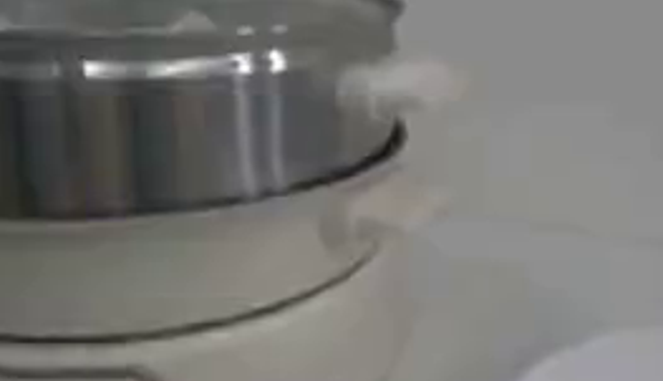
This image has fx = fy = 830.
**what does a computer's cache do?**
it keeps recently or often used data close at hand so it can be fetched faster.

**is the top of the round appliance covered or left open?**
it looks covered by a clear lid.

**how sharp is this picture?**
pretty blurry and low-res

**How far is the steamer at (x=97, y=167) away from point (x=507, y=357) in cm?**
29.4 cm

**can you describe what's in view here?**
a round kitchen appliance, probably a steamer or cooker, fills the left side, with a shiny metal band above a pale base. it has light-coloured handles sticking out on the right. the background is plain grey, with part of a whitish rounded shape in the bottom right corner.

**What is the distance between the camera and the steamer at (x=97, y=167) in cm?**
34.5 cm

